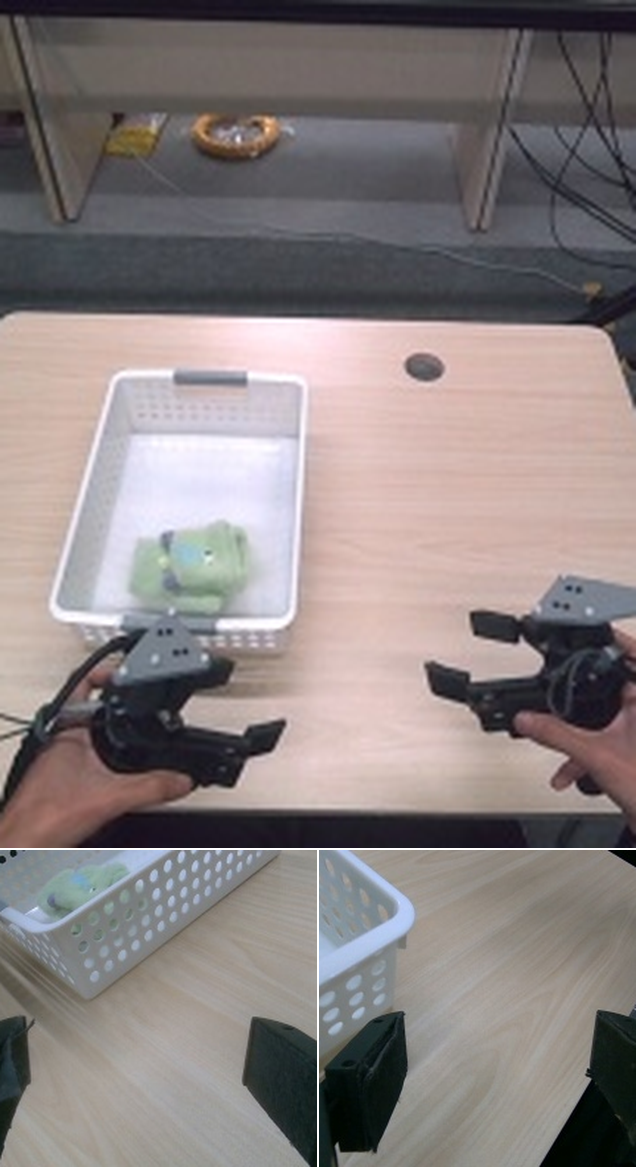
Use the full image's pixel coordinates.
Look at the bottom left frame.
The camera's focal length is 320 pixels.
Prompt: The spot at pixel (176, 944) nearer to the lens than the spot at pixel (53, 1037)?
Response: no

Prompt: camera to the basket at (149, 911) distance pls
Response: approx. 259 millimeters

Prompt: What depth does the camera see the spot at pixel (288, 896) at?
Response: approx. 314 millimeters

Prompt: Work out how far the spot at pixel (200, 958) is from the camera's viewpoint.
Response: approx. 280 millimeters

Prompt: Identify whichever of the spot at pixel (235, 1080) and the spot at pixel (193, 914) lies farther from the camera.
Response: the spot at pixel (193, 914)

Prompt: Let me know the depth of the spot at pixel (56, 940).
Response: approx. 210 millimeters

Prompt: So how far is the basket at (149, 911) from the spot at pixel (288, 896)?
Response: approx. 137 millimeters

